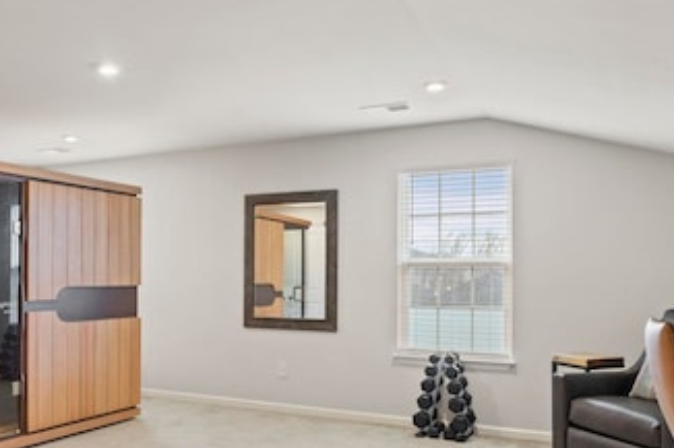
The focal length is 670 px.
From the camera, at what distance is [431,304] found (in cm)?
564

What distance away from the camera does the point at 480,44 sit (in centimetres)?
362

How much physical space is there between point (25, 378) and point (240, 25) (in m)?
2.92

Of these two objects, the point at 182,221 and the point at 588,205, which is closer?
the point at 588,205

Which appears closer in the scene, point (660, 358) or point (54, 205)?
point (660, 358)

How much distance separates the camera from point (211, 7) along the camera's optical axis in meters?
3.18

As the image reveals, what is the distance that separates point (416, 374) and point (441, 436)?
0.58 meters

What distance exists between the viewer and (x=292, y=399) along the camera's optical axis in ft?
19.6

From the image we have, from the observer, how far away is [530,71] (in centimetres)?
389

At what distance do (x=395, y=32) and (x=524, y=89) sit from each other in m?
1.13

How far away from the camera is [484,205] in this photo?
218 inches

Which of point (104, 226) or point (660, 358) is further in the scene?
point (104, 226)

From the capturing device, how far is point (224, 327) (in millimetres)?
6331

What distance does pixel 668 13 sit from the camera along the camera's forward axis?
2.66 m

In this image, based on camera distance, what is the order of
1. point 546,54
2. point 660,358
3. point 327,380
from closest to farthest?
1. point 660,358
2. point 546,54
3. point 327,380

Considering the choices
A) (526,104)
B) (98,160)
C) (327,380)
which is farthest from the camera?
(98,160)

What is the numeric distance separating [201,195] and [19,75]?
2.64 meters

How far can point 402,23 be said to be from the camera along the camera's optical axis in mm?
3484

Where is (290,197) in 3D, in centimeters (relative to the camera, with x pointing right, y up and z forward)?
(-44, 23, 614)

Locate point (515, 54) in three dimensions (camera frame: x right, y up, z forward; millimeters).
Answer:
(889, 850, 3660)

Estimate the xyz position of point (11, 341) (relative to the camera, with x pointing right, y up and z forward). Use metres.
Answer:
(-2.30, -0.83, 4.46)

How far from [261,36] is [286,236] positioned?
2.82 meters

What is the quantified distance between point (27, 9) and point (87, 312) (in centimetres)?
267
